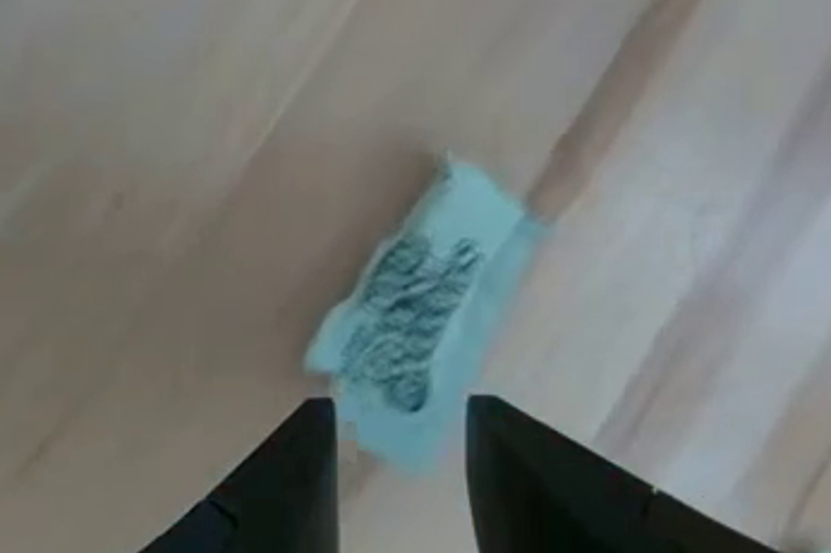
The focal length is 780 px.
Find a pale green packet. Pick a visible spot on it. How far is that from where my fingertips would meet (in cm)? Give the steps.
Where the fingertips would meet: pixel (396, 422), depth ~ 11.0 cm
Pale green packet: pixel (420, 302), depth ~ 12.9 cm
Ahead = object depth - fingertip depth = 12.9 - 11.0 = 1.9 cm
Right of the fingertips ~ 0.6 cm
Down from the fingertips ~ -1.6 cm
Total distance = sqrt(ahead**2 + right**2 + down**2) = sqrt(1.9**2 + 0.6**2 + (-1.6)**2) = 2.6 cm
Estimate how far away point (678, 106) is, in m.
0.152
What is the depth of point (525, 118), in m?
0.138
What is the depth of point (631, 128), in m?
0.147
